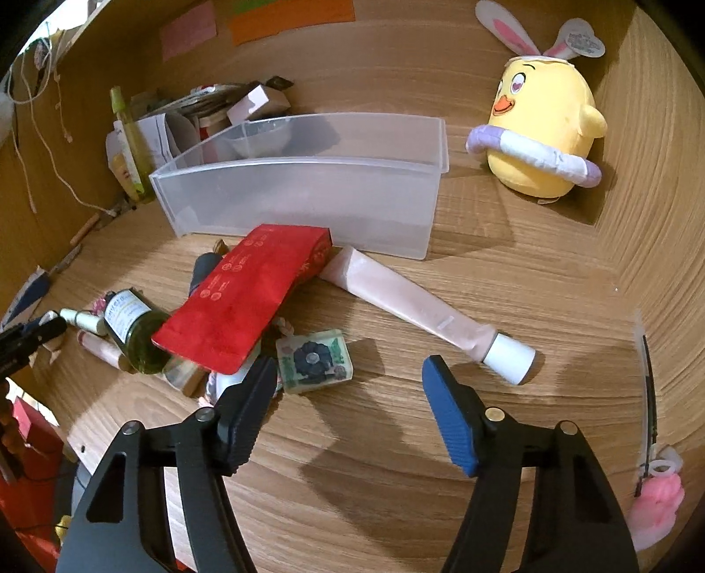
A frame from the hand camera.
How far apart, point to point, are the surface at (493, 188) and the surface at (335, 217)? About 21.0 centimetres.
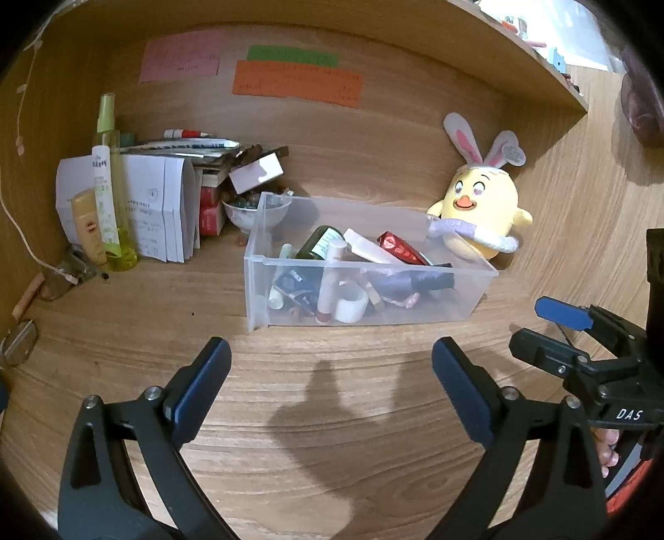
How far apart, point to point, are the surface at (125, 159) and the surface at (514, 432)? About 37.1 centimetres.
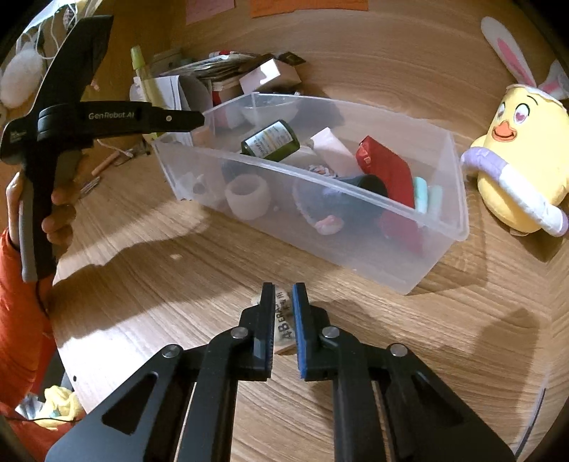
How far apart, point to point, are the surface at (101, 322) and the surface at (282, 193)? About 19.3 centimetres.
